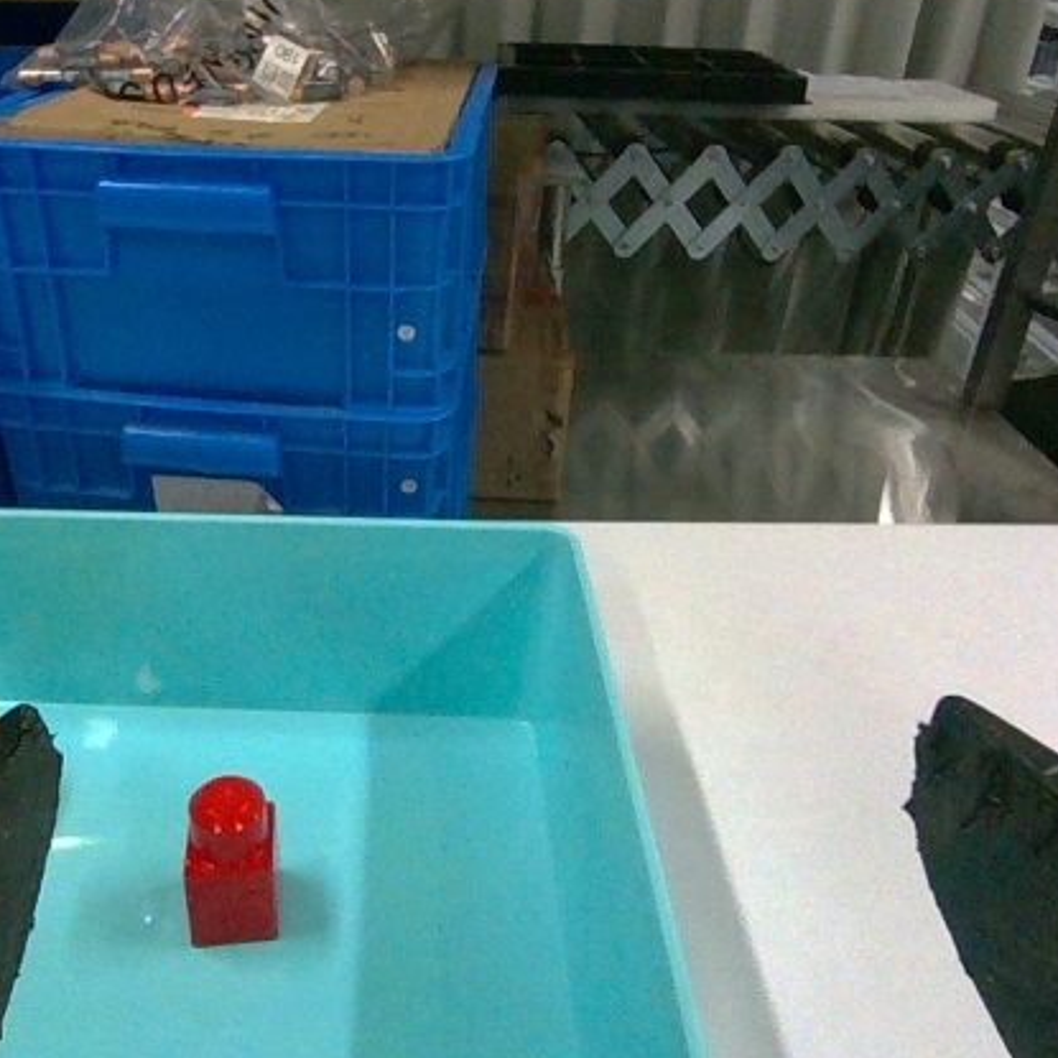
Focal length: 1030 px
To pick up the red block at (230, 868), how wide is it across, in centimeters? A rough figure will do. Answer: ~3 centimeters.
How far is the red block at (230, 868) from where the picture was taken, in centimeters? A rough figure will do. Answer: ~35 centimeters.
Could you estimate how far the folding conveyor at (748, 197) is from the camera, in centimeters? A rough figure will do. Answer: ~147 centimeters.
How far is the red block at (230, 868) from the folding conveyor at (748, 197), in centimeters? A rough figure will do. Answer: ~138 centimeters.
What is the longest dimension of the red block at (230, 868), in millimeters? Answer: ~60 millimeters.
